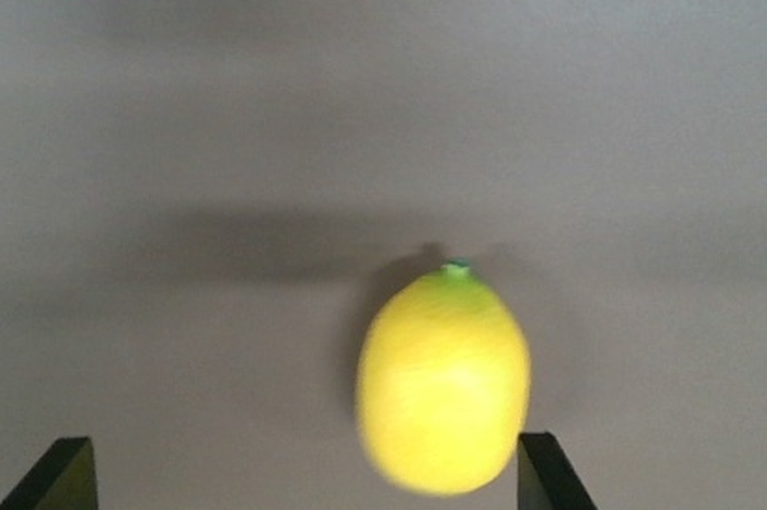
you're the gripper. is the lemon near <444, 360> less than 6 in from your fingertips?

yes

